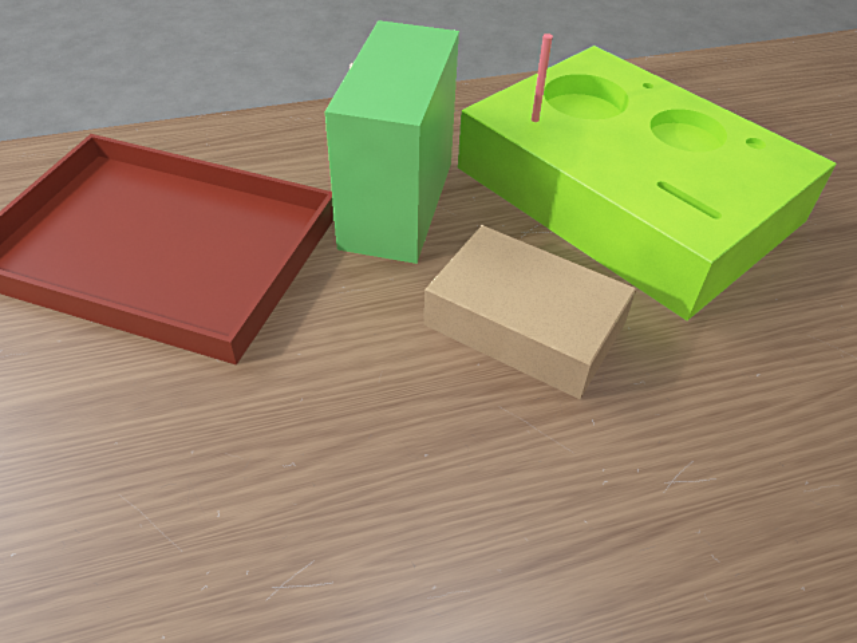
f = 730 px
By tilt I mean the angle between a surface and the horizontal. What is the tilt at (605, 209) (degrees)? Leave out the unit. 90
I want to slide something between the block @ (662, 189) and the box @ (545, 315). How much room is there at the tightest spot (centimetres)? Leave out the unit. 2.5
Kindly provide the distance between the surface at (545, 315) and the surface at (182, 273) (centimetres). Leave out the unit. 18.3
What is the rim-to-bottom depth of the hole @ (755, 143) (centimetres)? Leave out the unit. 0.3
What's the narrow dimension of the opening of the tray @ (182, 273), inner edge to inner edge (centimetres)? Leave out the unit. 10.8
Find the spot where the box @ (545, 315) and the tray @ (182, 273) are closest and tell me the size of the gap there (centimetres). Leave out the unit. 7.2
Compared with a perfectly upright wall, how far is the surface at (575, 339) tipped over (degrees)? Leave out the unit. 90
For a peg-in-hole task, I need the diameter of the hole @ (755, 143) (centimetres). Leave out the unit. 1.1
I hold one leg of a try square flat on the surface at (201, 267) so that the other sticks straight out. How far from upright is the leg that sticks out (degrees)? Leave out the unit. 0
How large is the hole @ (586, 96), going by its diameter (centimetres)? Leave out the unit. 4.9
